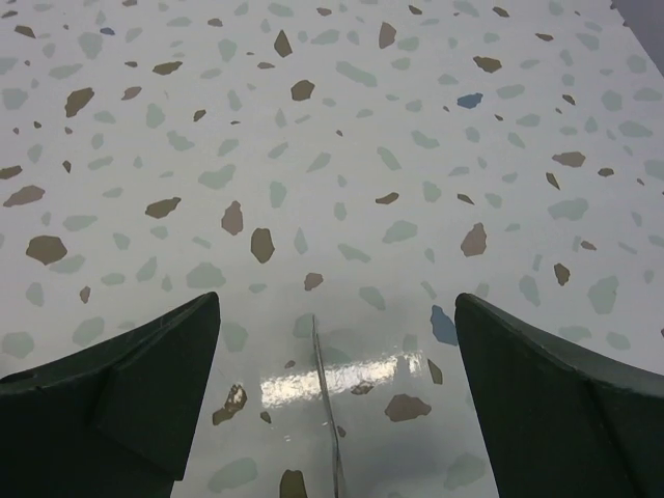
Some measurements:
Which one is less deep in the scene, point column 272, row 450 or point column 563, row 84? point column 272, row 450
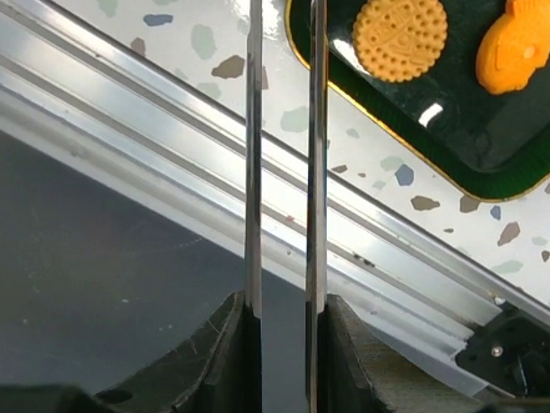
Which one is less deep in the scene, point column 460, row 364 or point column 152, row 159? point column 152, row 159
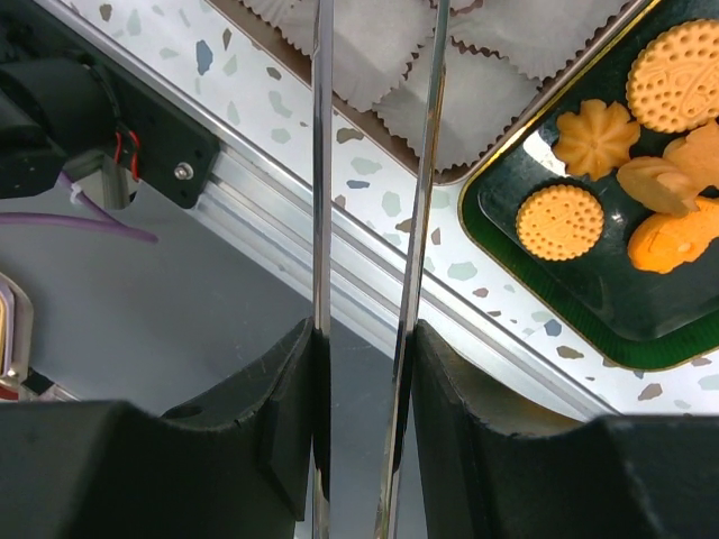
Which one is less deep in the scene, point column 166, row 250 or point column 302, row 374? point column 302, row 374
